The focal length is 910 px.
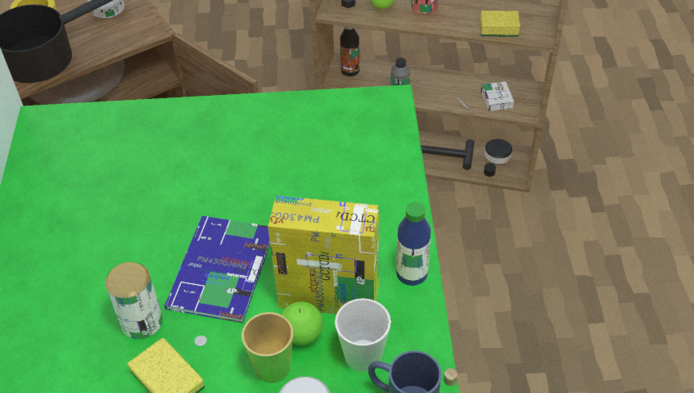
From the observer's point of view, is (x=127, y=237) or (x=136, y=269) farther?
(x=127, y=237)

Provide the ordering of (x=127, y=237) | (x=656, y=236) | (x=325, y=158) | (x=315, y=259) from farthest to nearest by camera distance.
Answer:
(x=656, y=236) → (x=325, y=158) → (x=127, y=237) → (x=315, y=259)

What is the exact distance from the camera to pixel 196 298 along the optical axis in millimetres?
1464

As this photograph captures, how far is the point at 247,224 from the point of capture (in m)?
1.56

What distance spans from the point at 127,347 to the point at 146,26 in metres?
1.03

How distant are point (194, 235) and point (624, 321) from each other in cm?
142.2

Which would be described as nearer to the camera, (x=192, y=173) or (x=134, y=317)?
(x=134, y=317)

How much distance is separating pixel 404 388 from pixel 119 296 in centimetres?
44.4

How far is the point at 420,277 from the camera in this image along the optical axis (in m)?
1.47

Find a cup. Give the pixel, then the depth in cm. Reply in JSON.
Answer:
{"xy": [362, 329], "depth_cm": 139.8}

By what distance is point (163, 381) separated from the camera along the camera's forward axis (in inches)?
53.22

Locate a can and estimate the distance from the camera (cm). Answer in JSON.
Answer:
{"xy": [134, 300], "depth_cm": 134.8}

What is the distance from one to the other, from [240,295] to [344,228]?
0.867ft

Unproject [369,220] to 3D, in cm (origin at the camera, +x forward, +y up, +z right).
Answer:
(130.6, -3.5, 3.2)

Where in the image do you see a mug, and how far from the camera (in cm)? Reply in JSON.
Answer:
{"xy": [409, 373], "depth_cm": 133.3}

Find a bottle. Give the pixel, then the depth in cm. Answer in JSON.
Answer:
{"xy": [413, 246], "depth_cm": 140.6}

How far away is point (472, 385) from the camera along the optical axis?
2.38 m

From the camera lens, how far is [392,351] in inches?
55.31

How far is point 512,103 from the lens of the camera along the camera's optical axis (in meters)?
2.62

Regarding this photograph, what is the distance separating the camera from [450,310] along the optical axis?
253.3 cm

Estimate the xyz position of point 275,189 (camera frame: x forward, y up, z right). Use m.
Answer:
(1.629, 0.012, -0.128)
